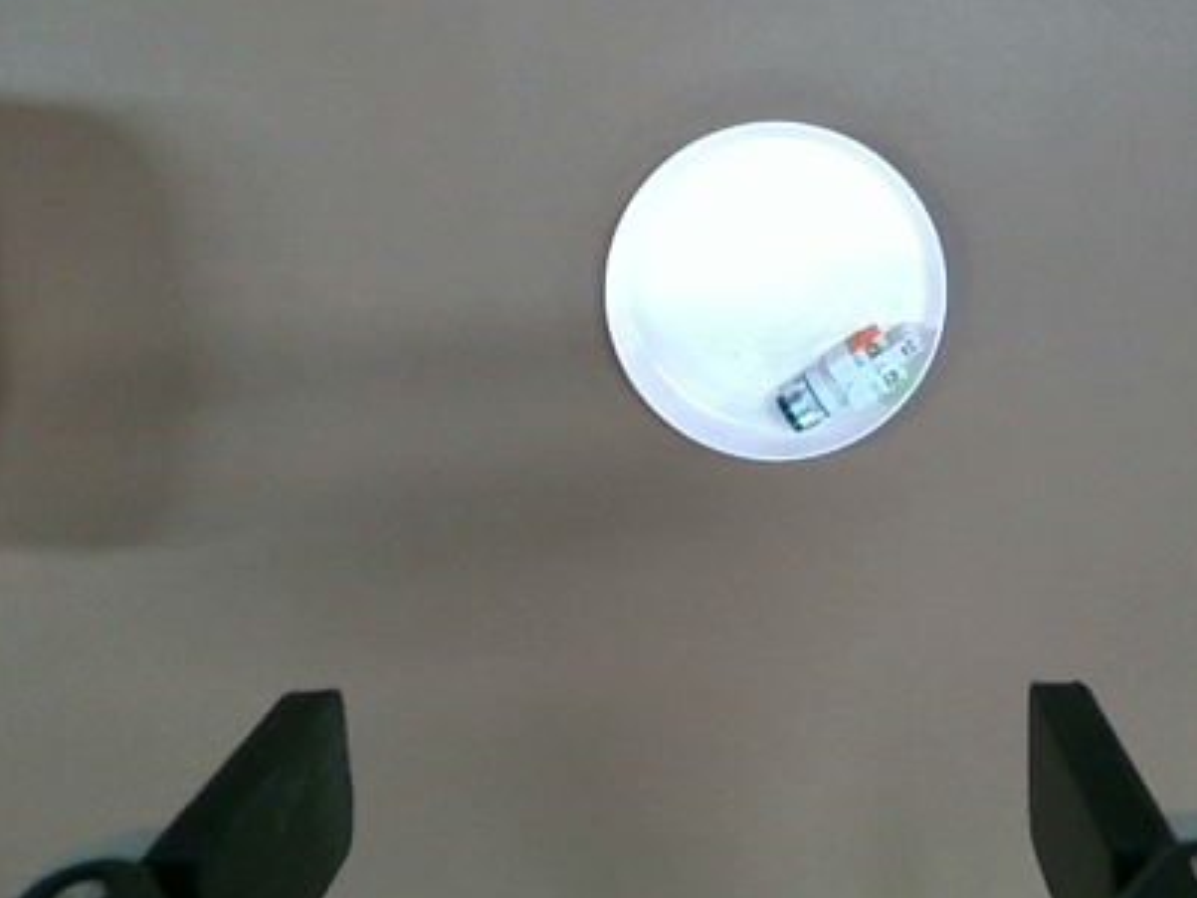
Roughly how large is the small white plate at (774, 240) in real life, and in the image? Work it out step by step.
Real size ~ 18.3 cm
Opposite edges: (607, 290), (944, 290)
Size in the image = 944 - 607 = 337 px
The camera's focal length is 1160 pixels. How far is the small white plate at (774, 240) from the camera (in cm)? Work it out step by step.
Depth = focal length * real size / size in the image = 1160 * 18.3 / 337 = 63.0 cm
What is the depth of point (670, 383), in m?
0.639
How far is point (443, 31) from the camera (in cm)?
62.5
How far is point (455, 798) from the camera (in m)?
0.679
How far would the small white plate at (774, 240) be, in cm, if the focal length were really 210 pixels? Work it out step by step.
Depth = focal length * real size / size in the image = 210 * 18.3 / 337 = 11.4 cm
